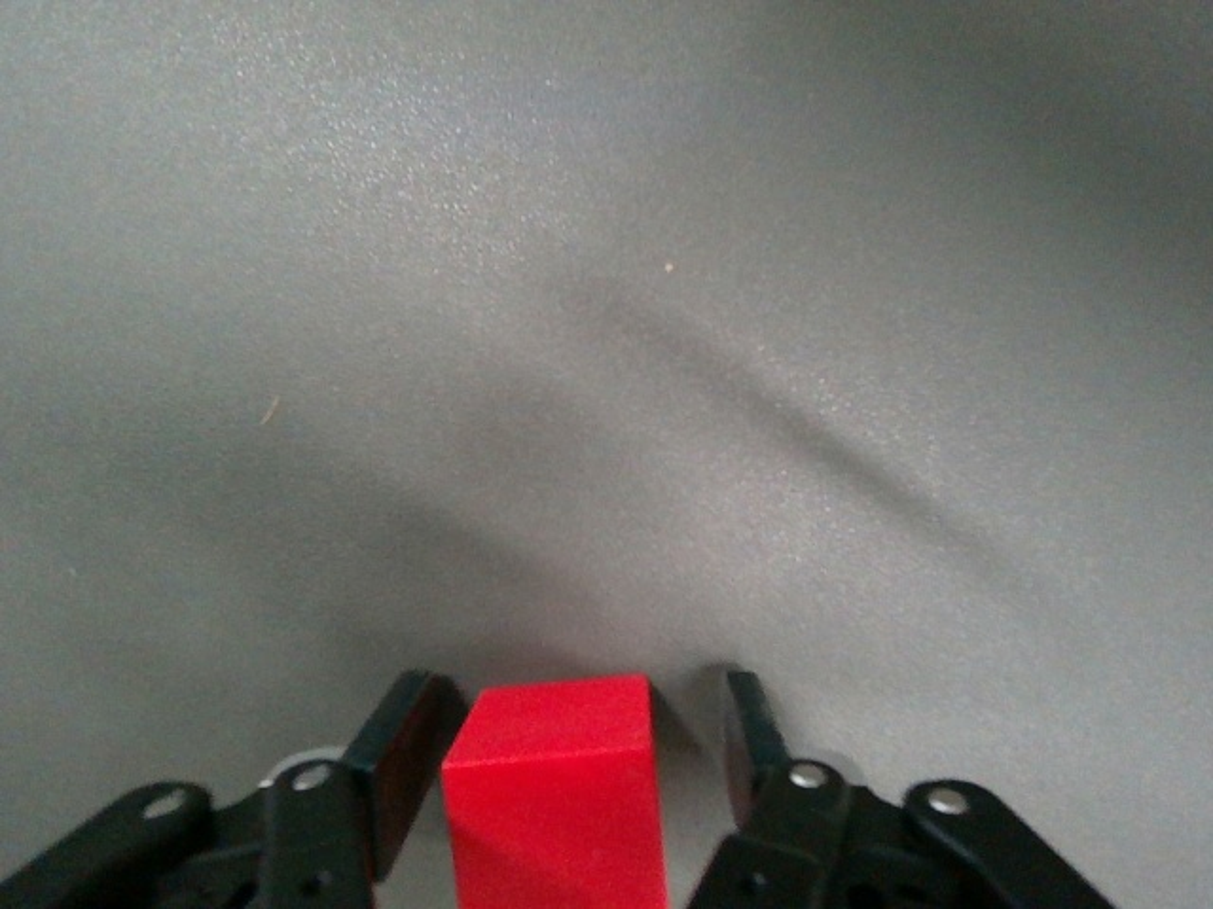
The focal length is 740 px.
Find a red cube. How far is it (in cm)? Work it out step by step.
Position in the image: (554, 792)
Edge pixels: (446, 808), (659, 790)
Span in pixels = sqrt((659 - 446)**2 + (808 - 790)**2) = 214 px
Real span ~ 3.5 cm
Distance = focal length * real span / span in pixels = 740 * 3.5 / 214 = 12.1 cm
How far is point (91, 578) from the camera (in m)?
0.15
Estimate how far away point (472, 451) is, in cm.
15.5
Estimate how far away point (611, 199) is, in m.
0.15
